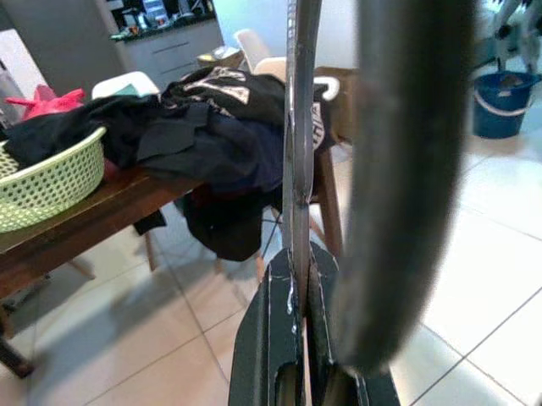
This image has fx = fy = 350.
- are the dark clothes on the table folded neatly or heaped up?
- They're heaped up loosely, with some hanging over the edge.
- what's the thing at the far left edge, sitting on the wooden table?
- It's a light green plastic basket with holes in its side.
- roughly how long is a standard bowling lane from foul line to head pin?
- It's about 18.3 metres, or 60 feet.
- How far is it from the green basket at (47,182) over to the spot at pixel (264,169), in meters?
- 0.346 meters
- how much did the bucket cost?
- Can't tell from the photo.
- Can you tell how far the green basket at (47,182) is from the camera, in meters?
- 0.470 meters
